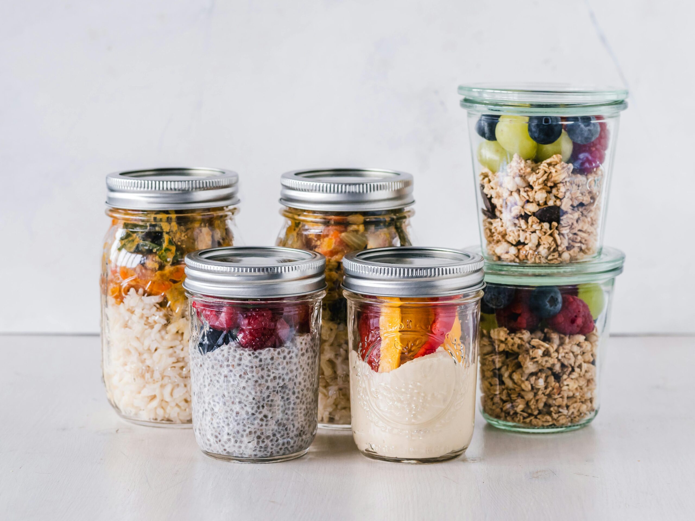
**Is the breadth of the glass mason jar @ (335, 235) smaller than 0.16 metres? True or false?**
true

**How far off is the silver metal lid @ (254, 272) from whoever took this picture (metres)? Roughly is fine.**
0.64 metres

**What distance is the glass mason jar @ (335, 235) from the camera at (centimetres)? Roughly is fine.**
70 centimetres

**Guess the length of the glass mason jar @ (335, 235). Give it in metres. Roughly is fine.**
0.14 metres

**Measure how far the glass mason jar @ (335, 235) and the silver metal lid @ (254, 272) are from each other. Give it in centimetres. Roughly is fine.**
7 centimetres

